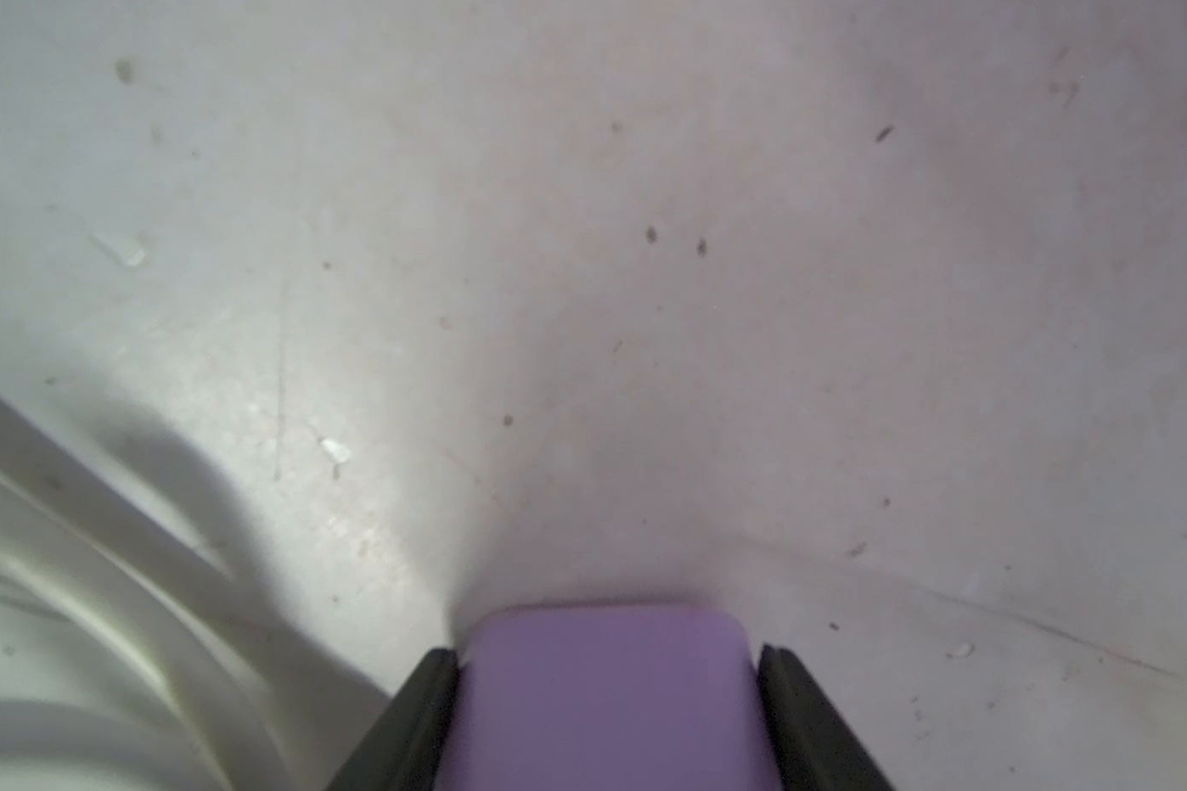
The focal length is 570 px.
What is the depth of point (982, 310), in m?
0.089
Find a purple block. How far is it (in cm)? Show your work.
Position in the image: (606, 763)
Edge pixels: (447, 740), (767, 740)
Apparent size = 767 - 447 = 320 px
Physical size ≈ 4.5 cm
Distance from the camera = focal length · physical size / apparent size = 570 · 4.5 / 320 = 8.0 cm
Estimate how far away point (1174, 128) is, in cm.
8.2
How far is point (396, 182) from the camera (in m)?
0.068
